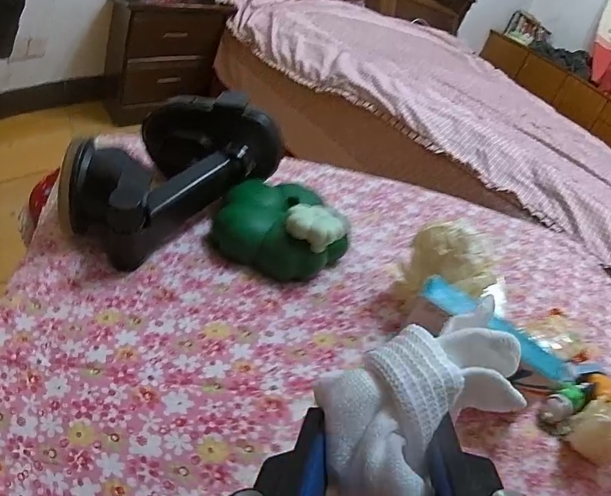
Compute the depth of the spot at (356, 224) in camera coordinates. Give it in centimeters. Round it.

That's 34 cm.

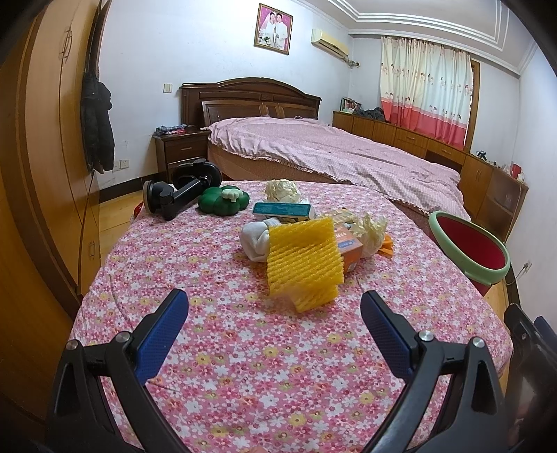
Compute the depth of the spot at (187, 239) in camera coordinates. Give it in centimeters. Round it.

That's 30 cm.

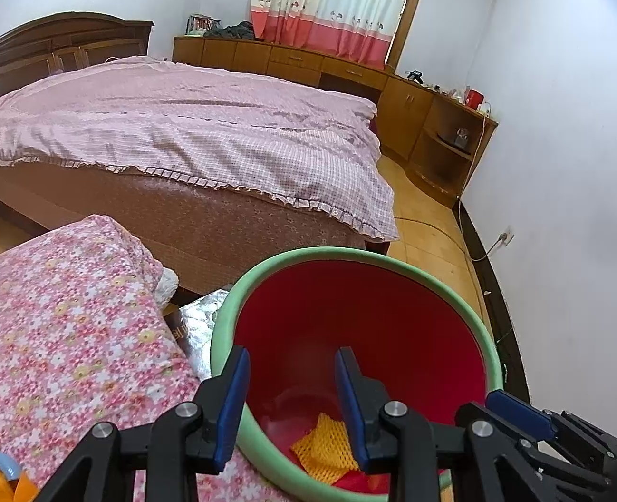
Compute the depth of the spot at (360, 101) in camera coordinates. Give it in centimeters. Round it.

That's 168 cm.

